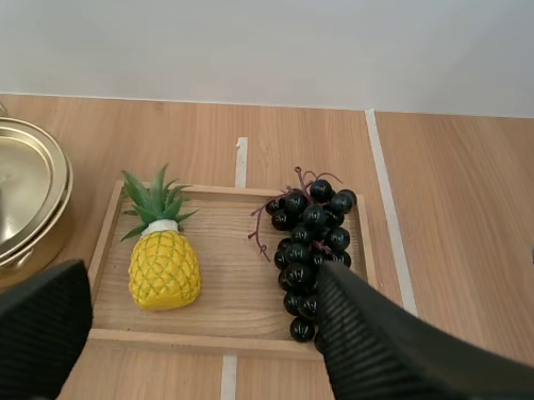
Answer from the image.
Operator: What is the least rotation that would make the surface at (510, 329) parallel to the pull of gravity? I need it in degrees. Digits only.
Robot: 90
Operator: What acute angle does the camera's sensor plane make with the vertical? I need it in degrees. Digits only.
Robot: 57
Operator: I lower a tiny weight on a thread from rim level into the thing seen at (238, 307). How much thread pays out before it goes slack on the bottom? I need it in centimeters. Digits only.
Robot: 1.6
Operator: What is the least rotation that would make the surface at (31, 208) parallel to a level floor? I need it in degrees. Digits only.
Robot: 4
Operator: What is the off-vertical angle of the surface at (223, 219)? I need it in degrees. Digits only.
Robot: 89
